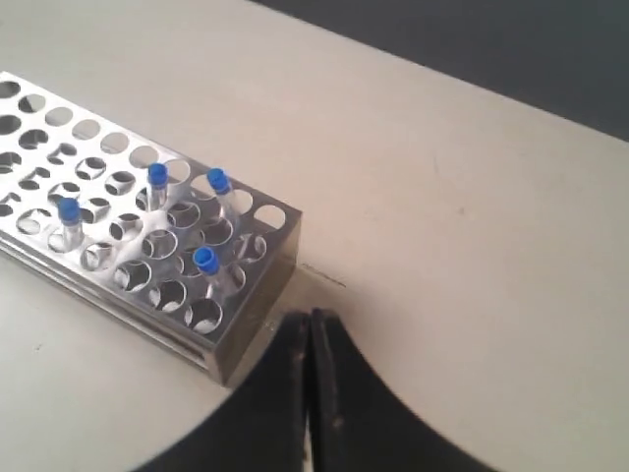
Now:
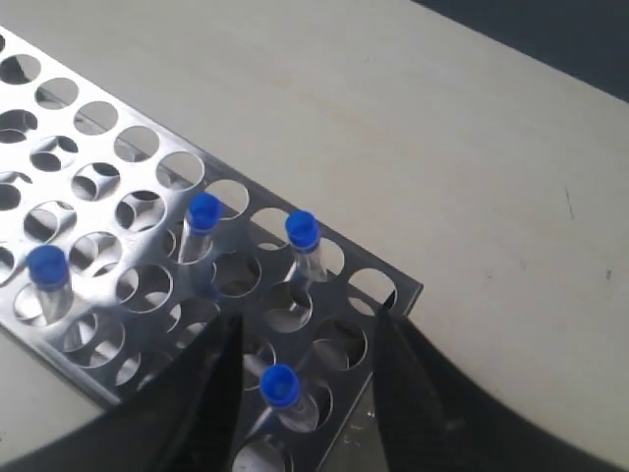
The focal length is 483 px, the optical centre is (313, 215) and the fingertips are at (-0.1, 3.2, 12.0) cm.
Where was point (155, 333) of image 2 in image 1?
[135, 252]
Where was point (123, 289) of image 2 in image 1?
[114, 230]
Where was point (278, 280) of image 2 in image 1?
[211, 217]
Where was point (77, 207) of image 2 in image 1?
[80, 185]
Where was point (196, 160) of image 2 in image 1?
[154, 150]
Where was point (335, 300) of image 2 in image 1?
[246, 224]
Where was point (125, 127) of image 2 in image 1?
[106, 134]
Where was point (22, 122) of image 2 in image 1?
[35, 139]
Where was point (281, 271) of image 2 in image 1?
[213, 213]
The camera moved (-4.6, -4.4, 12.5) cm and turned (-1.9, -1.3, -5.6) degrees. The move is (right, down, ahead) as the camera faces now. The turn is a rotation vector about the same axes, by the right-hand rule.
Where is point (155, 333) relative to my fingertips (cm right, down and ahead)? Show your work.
In image 1: (135, 252)
Lens distortion: small
With the camera's turn undone = (135, 252) rotated by (1.9, 1.3, 5.6) degrees = (146, 219)
Disparity in y = 219 - 333 = -114 px
Pixels from centre = 219 - 215 = 4 px
Depth = (focal length * move down - pixels from centre * move ahead) / disparity = (483 * (-4.4) - 4 * 12.5) / (-114) = (-2125.2 - 50) / (-114) = -2175.2 / (-114) = 19.1 cm
Right of the camera = (x - centre x) * depth / focal length = (155 - 313) * 19.1 / 483 = -6.2 cm
Down from the camera = (y - centre y) * depth / focal length = (333 - 215) * 19.1 / 483 = 4.7 cm
Offset = (right, down, depth) - fingertips = (-6.2, 4.7, 19.1) - (-0.1, 3.2, 12.0) = (-6.1, 1.5, 7.1) cm
If I closed now, would that point be between the fingertips? no
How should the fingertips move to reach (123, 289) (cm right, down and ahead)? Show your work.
In image 1: (114, 230)
Lens distortion: small
With the camera's turn undone = (114, 230) rotated by (1.9, 1.3, 5.6) degrees = (127, 195)
Disparity in y = 195 - 289 = -94 px
Pixels from centre = 195 - 215 = -20 px
Depth = (focal length * move down - pixels from centre * move ahead) / disparity = (483 * (-4.4) - (-20) * 12.5) / (-94) = (-2125.2 - (-250)) / (-94) = -1875.2 / (-94) = 19.9 cm
Right of the camera = (x - centre x) * depth / focal length = (123 - 313) * 19.9 / 483 = -7.8 cm
Down from the camera = (y - centre y) * depth / focal length = (289 - 215) * 19.9 / 483 = 3.0 cm
Offset = (right, down, depth) - fingertips = (-7.8, 3.0, 19.9) - (-0.1, 3.2, 12.0) = (-7.7, -0.2, 7.9) cm
If I closed now, would that point be between the fingertips? no
